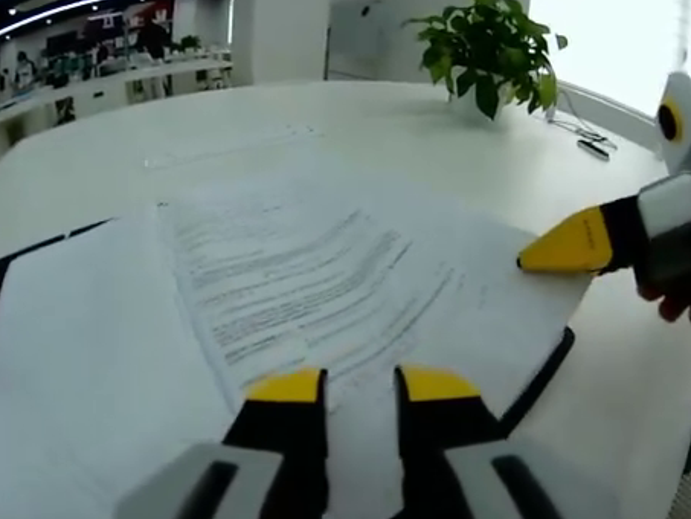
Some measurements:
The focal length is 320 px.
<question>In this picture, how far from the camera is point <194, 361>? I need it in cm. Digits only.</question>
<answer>14.9</answer>
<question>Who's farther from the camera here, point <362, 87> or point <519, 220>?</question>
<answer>point <362, 87></answer>
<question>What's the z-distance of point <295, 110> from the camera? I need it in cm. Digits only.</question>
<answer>61.0</answer>
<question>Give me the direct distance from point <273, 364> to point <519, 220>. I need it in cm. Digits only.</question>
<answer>27.9</answer>
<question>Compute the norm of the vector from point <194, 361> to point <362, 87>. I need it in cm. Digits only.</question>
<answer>101.4</answer>
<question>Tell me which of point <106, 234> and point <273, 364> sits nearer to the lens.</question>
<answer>point <273, 364></answer>
